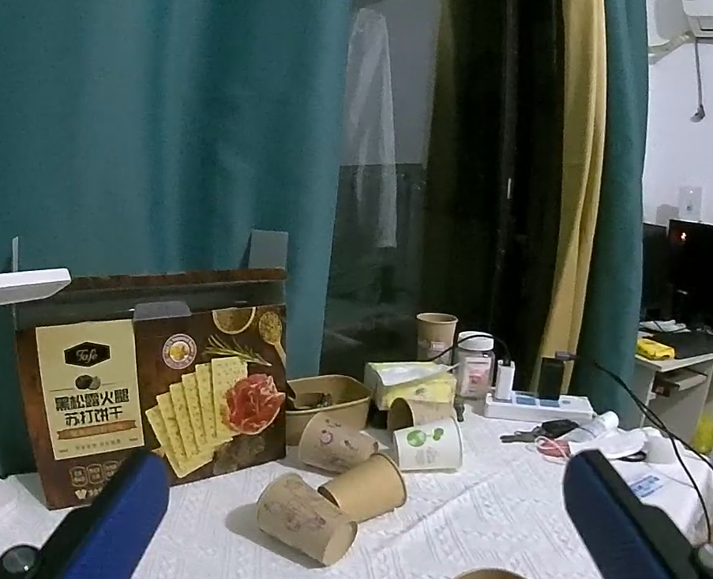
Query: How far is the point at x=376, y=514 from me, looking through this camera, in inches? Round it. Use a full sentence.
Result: The camera is separated from the point at x=376, y=514 by 19 in.
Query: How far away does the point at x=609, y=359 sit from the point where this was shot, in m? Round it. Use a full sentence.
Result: The point at x=609, y=359 has a depth from the camera of 1.16 m.
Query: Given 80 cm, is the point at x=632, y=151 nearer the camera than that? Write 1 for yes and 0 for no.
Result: 0
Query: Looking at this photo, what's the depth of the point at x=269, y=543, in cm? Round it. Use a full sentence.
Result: The depth of the point at x=269, y=543 is 45 cm.
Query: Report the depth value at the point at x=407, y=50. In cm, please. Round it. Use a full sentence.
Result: The point at x=407, y=50 lies at roughly 141 cm from the camera.
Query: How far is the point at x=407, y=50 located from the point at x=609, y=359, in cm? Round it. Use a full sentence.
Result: The segment joining the point at x=407, y=50 and the point at x=609, y=359 has a length of 110 cm.
